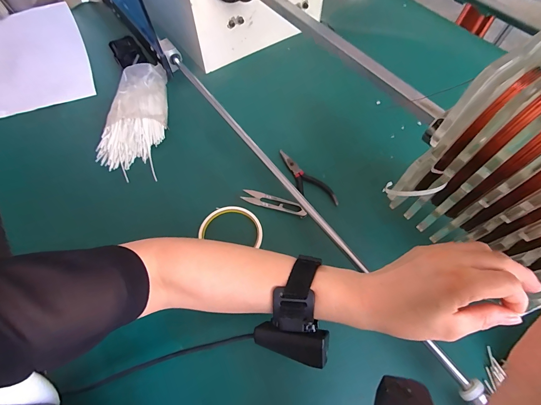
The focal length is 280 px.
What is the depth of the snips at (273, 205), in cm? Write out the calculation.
Edges: (241, 196), (306, 215)
Physical size ≈ 10.2 cm
Size in pixels = √((306 − 241)² + (215 − 196)²) = 68 px
Depth = focal length × physical size ÷ size in pixels = 280 × 10.2 ÷ 68 = 42.0 cm
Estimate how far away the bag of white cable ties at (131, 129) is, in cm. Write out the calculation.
Edges: (152, 65), (127, 181)
Physical size ≈ 20.6 cm
Size in pixels = √((152 − 127)² + (181 − 65)²) = 119 px
Depth = focal length × physical size ÷ size in pixels = 280 × 20.6 ÷ 119 = 48.5 cm
